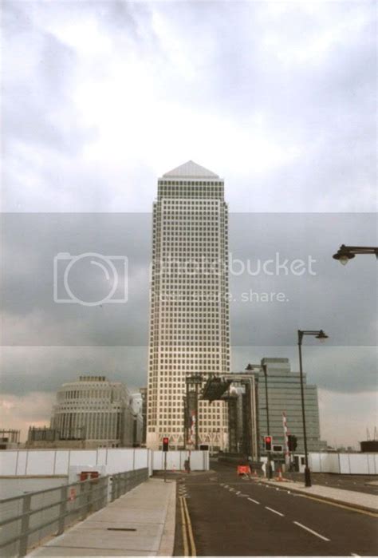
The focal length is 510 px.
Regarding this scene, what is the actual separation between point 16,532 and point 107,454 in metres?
46.1

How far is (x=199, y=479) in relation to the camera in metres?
48.8

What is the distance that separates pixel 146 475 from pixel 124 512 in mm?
26129

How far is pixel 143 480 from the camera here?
131 feet

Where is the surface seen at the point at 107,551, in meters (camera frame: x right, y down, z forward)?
(-1.72, 5.72, 10.71)

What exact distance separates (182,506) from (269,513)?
4.82m

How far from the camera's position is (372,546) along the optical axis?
12.4m

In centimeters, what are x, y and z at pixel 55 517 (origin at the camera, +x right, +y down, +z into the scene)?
(-327, 584, 1247)

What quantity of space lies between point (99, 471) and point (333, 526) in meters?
14.9

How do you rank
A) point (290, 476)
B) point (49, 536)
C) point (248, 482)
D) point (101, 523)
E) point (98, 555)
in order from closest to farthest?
point (98, 555) → point (49, 536) → point (101, 523) → point (248, 482) → point (290, 476)

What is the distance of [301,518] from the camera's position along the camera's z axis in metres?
17.6

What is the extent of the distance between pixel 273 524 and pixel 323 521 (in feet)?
6.10

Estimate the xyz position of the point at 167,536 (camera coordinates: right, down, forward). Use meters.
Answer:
(-0.54, 6.54, 12.94)

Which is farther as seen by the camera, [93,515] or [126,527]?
[93,515]

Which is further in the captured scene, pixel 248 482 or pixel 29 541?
pixel 248 482

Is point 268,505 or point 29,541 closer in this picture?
point 29,541

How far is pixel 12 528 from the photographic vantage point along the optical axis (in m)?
10.4

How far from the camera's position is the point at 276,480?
4431 centimetres

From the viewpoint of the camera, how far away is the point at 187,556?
1098 cm

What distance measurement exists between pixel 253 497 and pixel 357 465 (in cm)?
3551

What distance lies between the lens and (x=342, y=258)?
1552 centimetres

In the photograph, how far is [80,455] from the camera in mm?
55844

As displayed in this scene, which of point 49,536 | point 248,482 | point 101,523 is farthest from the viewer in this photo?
point 248,482
